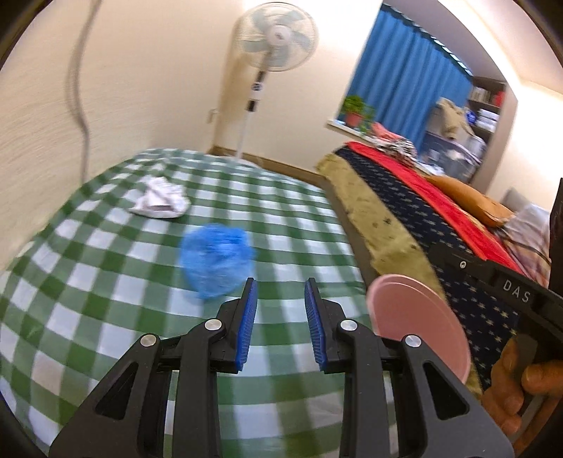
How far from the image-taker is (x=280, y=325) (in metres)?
0.209

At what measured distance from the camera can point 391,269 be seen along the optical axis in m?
0.521

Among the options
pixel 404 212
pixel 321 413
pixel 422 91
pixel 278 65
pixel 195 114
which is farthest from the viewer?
pixel 422 91

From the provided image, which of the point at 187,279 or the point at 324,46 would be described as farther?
the point at 324,46

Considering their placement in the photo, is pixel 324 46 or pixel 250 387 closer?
pixel 250 387

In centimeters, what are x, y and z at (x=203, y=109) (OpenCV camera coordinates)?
(-37.5, -58.2, 88.1)

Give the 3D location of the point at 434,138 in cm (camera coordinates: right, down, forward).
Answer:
(174.9, -104.2, 185.6)

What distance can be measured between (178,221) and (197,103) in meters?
0.745

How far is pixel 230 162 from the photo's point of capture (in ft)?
1.621

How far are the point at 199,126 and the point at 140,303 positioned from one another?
99.4 cm

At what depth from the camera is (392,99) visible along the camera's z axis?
1813 mm

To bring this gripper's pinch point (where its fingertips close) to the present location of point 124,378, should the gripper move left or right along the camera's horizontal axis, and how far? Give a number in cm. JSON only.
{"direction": "left", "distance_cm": 5.1}

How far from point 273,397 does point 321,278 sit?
0.170 meters

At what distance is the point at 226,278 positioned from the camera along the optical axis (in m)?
0.221

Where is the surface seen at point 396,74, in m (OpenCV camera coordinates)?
(1.251, -1.689, 1.649)

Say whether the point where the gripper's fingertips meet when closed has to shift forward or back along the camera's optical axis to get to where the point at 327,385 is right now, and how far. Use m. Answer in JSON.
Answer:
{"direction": "forward", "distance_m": 0.030}

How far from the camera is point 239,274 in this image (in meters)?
0.235

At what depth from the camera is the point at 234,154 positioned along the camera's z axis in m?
1.442

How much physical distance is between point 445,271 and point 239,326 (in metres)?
0.468

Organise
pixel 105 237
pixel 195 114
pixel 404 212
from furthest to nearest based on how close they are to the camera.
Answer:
pixel 195 114, pixel 404 212, pixel 105 237

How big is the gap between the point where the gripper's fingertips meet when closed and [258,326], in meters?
0.096

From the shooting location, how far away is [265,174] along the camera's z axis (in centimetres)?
50.2

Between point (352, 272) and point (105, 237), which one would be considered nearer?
point (105, 237)

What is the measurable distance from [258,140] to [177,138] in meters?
0.850

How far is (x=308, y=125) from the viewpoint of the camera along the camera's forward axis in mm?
1422

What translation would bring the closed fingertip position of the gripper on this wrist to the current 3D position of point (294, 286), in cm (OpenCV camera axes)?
(1.6, 3.4, 12.8)

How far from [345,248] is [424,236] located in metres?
0.257
